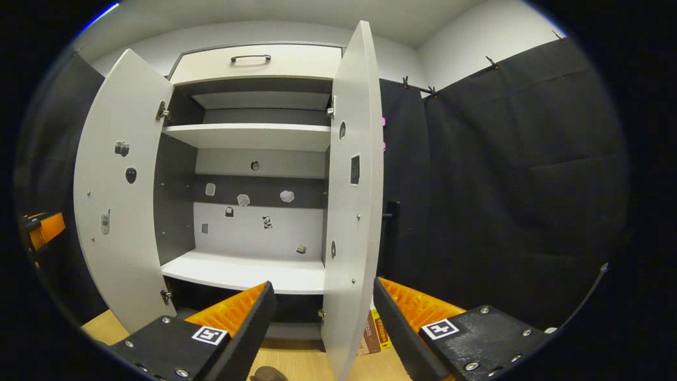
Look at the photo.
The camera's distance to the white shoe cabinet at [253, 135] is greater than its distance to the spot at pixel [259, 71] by 0.098 metres.
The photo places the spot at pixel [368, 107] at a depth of 0.235 metres.
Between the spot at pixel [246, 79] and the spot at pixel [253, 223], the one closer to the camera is the spot at pixel [246, 79].
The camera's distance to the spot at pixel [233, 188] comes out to 0.709 metres.
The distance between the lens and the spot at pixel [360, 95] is 0.264 metres.
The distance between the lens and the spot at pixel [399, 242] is 0.975 metres.
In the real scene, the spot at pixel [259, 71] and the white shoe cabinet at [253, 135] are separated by 0.219 metres, point to point.
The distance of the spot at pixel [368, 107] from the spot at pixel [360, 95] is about 0.047 metres.
